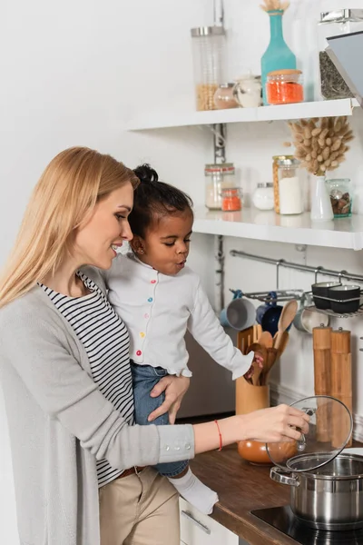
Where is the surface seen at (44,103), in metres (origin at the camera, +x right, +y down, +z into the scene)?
(-0.38, -0.47, 2.29)

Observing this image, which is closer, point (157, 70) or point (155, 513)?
point (155, 513)

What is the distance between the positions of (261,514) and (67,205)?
0.80m

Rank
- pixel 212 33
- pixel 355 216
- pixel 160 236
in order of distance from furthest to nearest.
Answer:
pixel 212 33, pixel 355 216, pixel 160 236

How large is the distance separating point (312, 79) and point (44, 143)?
0.76 m

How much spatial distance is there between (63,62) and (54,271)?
1043mm

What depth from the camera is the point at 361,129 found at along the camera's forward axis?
197cm

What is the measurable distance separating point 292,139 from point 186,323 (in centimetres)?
73

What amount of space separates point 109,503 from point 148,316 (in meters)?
0.37

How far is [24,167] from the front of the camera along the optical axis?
2279mm

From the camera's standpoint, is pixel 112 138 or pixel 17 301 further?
pixel 112 138

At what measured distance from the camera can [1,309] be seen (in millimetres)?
1382

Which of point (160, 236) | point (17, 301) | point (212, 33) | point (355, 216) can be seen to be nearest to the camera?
point (17, 301)

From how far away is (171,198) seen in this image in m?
1.63

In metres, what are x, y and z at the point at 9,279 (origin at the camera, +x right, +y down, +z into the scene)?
(-0.29, 0.01, 1.40)

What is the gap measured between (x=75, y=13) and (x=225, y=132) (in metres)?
0.58

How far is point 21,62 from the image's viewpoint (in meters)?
2.24

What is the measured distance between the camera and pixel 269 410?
143 centimetres

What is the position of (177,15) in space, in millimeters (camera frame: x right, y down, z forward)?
(-12, -770, 2465)

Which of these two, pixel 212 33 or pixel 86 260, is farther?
pixel 212 33

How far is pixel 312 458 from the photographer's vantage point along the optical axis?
1.64 meters

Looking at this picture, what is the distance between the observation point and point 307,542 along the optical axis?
160cm

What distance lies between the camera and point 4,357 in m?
1.40
